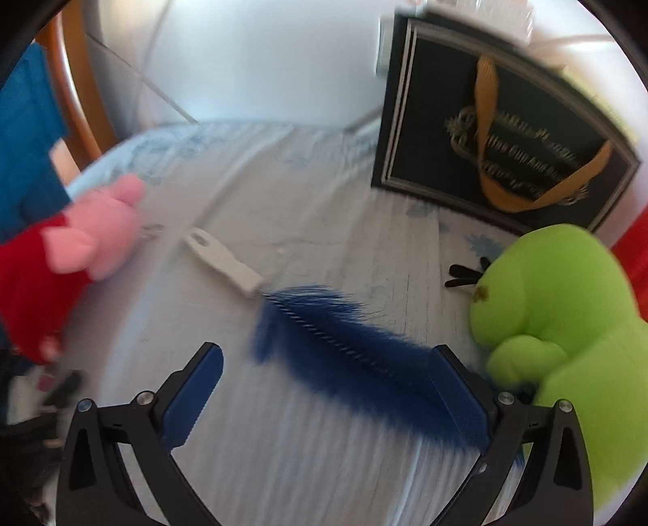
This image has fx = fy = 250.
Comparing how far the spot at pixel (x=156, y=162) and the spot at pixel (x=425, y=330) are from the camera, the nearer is the spot at pixel (x=425, y=330).
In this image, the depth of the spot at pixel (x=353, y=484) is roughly five inches.
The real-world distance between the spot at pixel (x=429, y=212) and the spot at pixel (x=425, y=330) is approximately six inches.
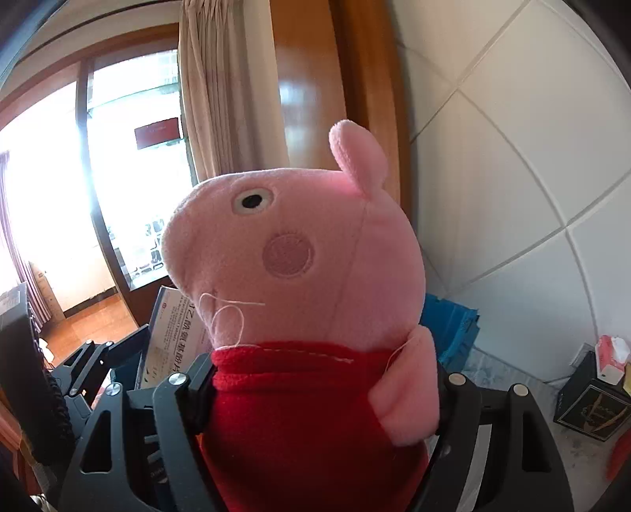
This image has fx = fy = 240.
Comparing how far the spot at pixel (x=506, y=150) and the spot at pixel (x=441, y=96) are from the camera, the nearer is the spot at pixel (x=506, y=150).
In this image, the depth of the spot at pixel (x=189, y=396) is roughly three inches.
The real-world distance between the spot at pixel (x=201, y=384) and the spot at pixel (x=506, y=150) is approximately eighteen inches.
